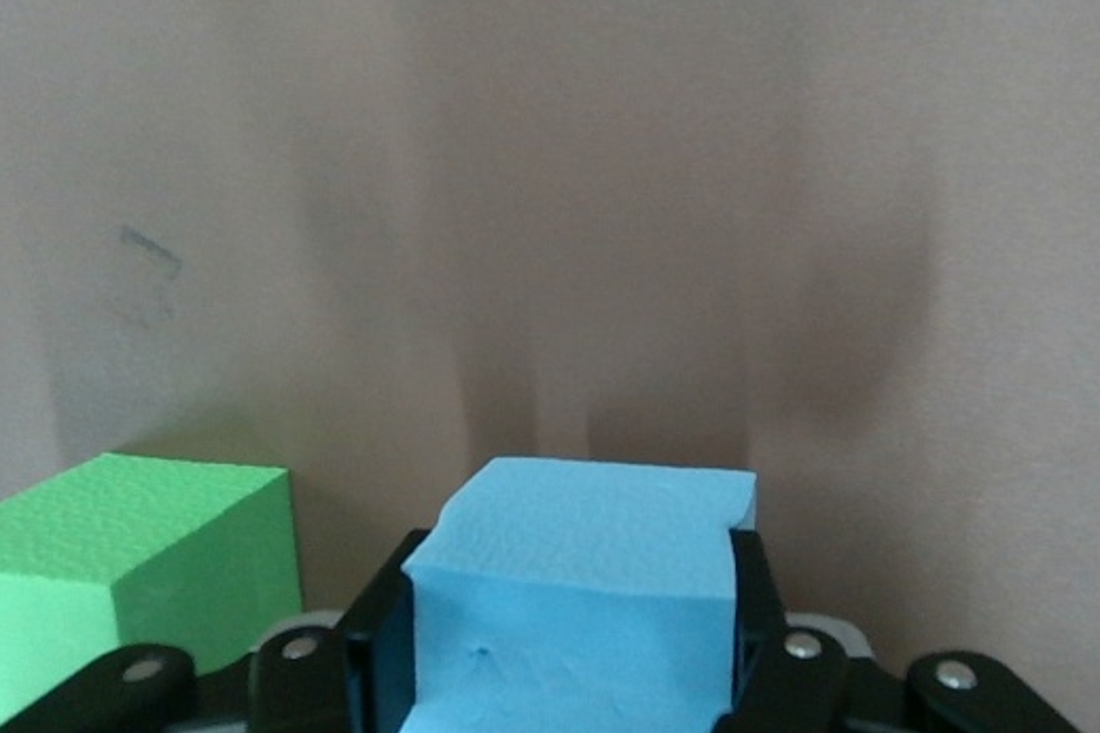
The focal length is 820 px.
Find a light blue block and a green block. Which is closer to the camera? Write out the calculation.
Light blue block: pixel (571, 579), depth: about 13.2 cm
Green block: pixel (128, 547), depth: about 18.0 cm
Depths: 13.2 < 18.0
Answer: light blue block
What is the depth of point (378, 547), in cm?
21.9
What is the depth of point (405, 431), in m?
0.21
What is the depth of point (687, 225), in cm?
18.5
